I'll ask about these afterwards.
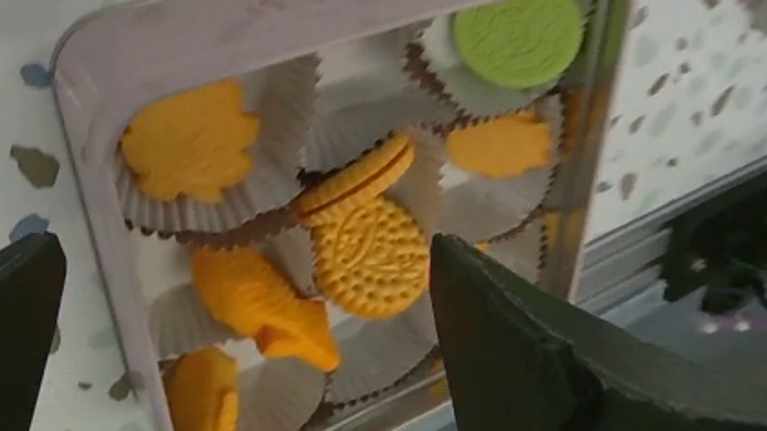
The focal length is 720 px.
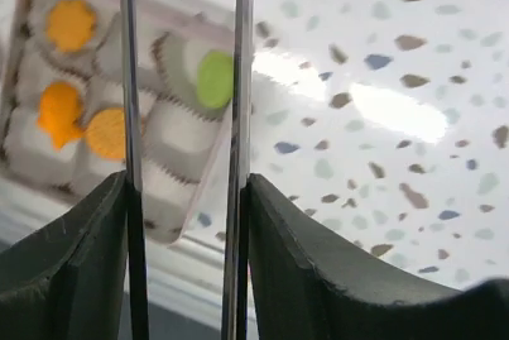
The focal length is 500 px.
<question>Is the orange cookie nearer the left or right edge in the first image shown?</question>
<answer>Left.</answer>
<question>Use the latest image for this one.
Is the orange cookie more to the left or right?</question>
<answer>Left.</answer>
